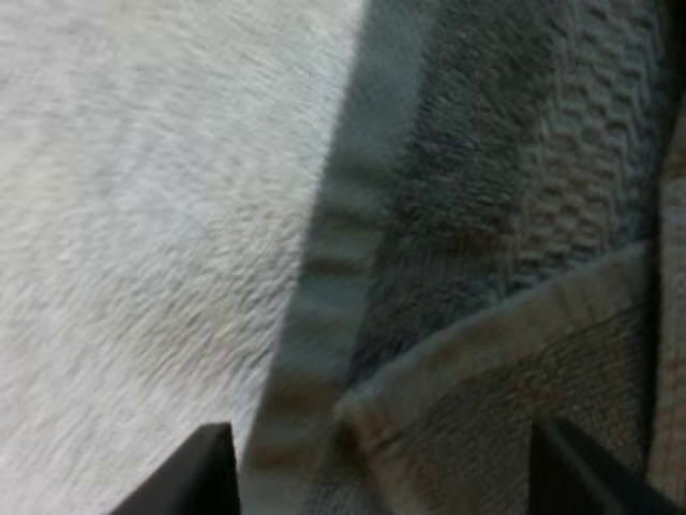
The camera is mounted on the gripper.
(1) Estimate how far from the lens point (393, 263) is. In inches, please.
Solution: 6.5 inches
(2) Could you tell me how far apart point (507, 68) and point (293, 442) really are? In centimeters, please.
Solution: 10.8 centimeters
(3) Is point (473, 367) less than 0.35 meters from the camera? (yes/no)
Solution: yes
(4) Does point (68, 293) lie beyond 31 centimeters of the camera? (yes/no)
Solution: no
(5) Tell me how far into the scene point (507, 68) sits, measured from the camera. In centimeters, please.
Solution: 15.9 centimeters
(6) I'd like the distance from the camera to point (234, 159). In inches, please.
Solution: 6.5 inches
